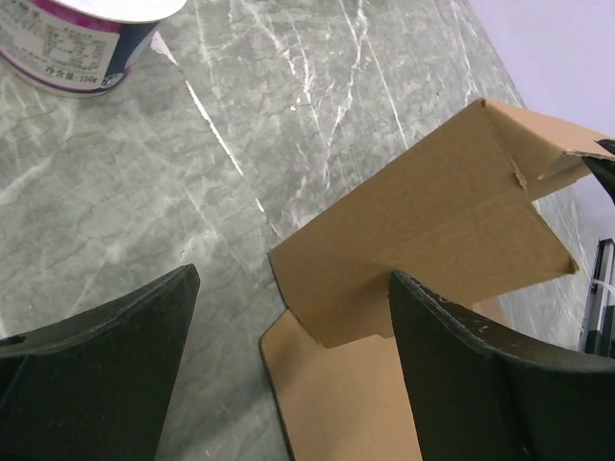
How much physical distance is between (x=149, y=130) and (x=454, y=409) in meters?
0.178

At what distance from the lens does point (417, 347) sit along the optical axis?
0.364 ft

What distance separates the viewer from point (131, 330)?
9.6 cm

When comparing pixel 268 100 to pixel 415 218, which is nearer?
pixel 415 218

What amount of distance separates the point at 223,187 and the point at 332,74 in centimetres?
15.8

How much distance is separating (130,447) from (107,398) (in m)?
0.022

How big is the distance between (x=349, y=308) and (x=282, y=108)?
0.146m

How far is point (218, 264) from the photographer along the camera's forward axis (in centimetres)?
18.8

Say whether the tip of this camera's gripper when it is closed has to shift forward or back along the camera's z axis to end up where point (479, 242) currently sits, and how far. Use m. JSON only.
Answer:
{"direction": "back", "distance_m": 0.021}

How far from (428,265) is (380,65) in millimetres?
273

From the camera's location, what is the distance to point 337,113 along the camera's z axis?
289mm

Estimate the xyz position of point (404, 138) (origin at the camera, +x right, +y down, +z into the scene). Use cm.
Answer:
(8.8, -8.5, 33.8)

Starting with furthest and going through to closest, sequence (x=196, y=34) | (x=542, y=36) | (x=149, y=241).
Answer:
(x=542, y=36), (x=196, y=34), (x=149, y=241)

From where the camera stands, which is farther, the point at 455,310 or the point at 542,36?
the point at 542,36

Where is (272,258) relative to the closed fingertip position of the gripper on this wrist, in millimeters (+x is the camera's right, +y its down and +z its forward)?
(-12, -4, 55)

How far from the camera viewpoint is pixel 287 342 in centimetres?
19.6

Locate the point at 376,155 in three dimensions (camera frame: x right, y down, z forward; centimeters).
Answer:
(5.6, -6.3, 30.3)

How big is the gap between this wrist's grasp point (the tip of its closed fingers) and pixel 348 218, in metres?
0.035

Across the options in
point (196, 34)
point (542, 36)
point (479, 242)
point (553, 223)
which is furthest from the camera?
point (542, 36)

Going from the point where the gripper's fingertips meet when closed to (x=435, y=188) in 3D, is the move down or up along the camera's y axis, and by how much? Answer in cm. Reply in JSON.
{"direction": "up", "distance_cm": 3.3}

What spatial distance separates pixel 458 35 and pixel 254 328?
1.734 ft

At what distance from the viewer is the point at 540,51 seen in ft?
1.990

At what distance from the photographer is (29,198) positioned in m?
0.147

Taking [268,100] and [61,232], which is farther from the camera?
[268,100]

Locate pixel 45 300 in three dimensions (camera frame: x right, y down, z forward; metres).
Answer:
(-0.098, 0.025, 0.140)

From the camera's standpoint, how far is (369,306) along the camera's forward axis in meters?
0.174

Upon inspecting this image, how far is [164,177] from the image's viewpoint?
0.608 ft
